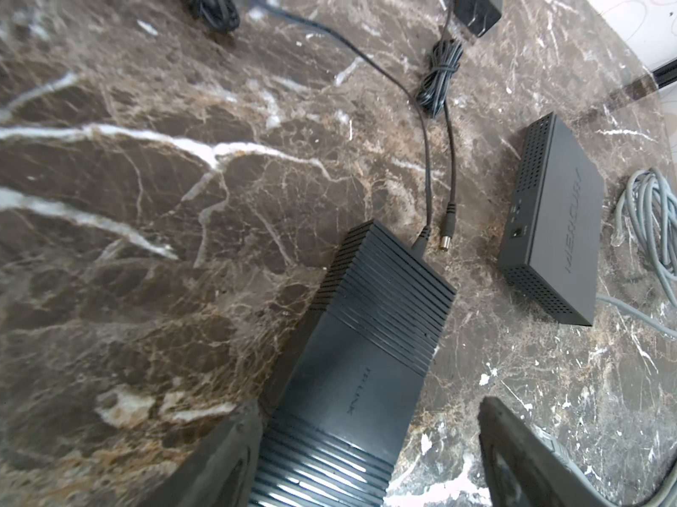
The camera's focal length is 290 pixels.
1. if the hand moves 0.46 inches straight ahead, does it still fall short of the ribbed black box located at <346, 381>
Yes
